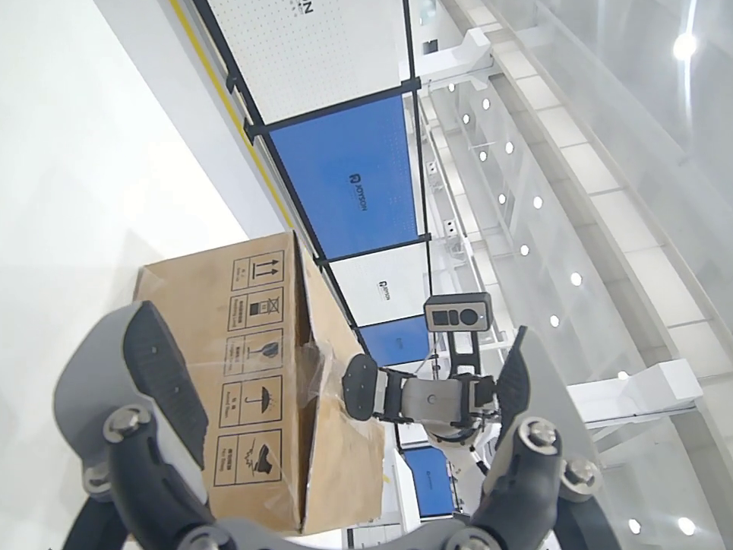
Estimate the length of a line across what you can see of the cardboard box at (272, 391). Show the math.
Actual span ≈ 24.6 cm
Endpoints: (221, 248), (322, 530)
Span in pixels = √((322 − 221)² + (530 − 248)²) = 300 px
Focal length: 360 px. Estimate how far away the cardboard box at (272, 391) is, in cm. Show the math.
Distance = focal length × actual span ÷ span in pixels = 360 × 24.6 ÷ 300 = 29.5 cm
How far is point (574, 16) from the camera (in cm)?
498.5
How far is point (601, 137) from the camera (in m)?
5.08
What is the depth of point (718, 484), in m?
3.69
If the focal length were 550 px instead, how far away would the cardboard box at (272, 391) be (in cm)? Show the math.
Distance = focal length × actual span ÷ span in pixels = 550 × 24.6 ÷ 300 = 45.1 cm
